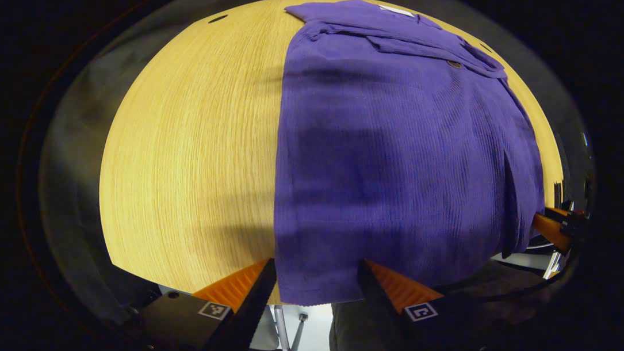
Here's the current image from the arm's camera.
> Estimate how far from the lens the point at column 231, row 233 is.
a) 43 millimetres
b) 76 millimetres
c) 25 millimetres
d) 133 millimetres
d
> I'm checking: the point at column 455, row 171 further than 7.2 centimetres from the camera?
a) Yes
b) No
a
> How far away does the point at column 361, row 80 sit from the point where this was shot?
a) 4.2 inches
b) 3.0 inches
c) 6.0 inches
c
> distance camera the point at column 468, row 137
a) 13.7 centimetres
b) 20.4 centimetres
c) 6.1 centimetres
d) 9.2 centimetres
a
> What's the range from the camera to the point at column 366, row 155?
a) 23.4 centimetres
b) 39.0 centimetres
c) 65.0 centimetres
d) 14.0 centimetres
d
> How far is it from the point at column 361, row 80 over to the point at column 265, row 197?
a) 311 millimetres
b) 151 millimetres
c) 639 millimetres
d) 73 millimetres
b
